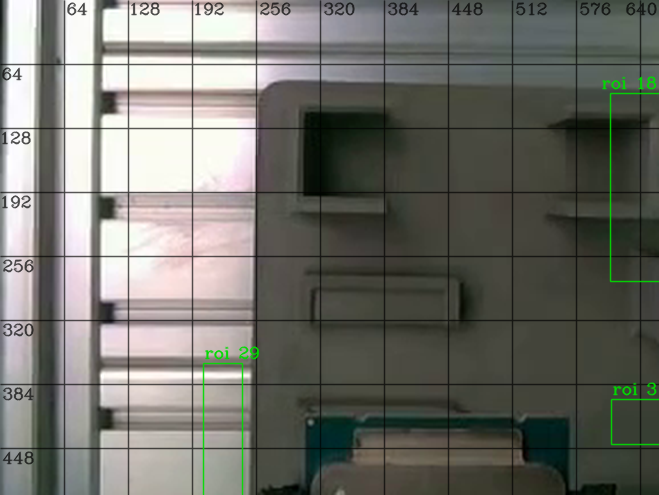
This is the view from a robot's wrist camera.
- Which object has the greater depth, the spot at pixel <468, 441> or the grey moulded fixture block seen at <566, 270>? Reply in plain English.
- In terms of distance to the camera, between the spot at pixel <468, 441> and the grey moulded fixture block seen at <566, 270> the larger belongs to the grey moulded fixture block seen at <566, 270>.
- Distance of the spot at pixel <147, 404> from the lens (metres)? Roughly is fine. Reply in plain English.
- From the viewpoint of this photo, the spot at pixel <147, 404> is 0.35 meters away.
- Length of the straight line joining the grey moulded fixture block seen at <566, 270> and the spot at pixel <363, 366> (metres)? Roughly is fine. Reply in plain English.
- Measured in 3D, the distance from the grey moulded fixture block seen at <566, 270> to the spot at pixel <363, 366> is 0.08 meters.
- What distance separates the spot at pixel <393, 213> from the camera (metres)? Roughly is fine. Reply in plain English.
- The distance between the lens and the spot at pixel <393, 213> is 0.34 meters.
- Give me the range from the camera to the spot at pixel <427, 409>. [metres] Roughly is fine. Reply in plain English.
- The depth of the spot at pixel <427, 409> is 0.34 meters.
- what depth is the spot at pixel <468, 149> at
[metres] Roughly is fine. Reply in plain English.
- The spot at pixel <468, 149> lies at roughly 0.33 meters from the camera.
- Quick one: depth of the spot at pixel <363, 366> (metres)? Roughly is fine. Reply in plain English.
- Seen from the camera, the spot at pixel <363, 366> lies at a depth of 0.34 meters.
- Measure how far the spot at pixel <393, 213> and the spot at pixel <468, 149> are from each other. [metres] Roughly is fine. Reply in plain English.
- Measured point to point, the spot at pixel <393, 213> and the spot at pixel <468, 149> are 0.04 meters apart.
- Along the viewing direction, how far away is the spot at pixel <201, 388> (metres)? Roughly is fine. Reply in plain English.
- From the viewpoint of this photo, the spot at pixel <201, 388> is 0.35 meters away.
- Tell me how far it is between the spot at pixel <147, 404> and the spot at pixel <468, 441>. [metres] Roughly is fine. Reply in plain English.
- distance from the spot at pixel <147, 404> to the spot at pixel <468, 441> is roughly 0.21 meters
